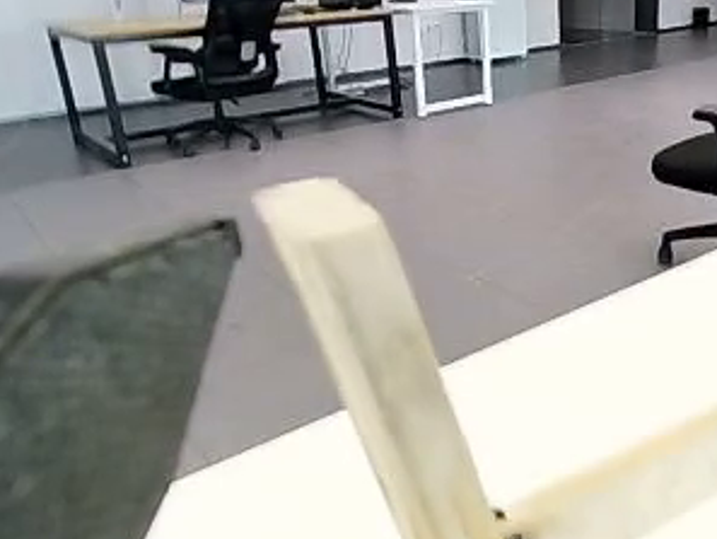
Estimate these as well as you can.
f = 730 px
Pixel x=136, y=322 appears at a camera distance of 7.9 cm.
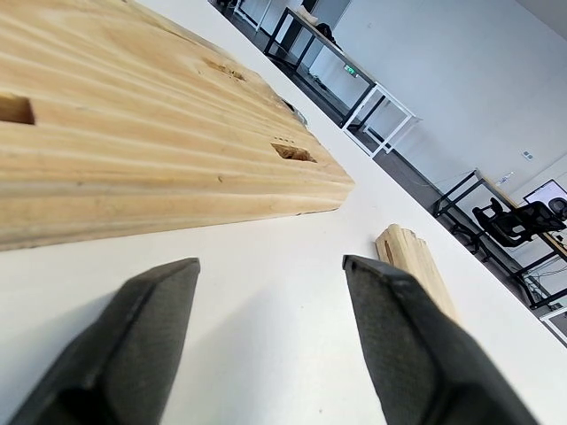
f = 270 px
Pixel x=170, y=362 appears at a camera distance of 7.4 cm.
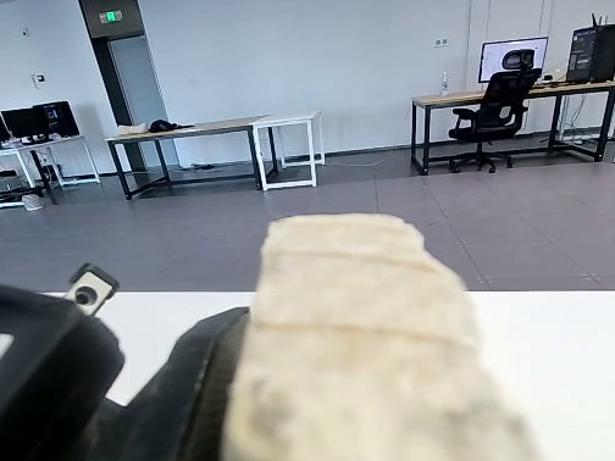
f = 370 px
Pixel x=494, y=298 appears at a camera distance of 38.8 cm.
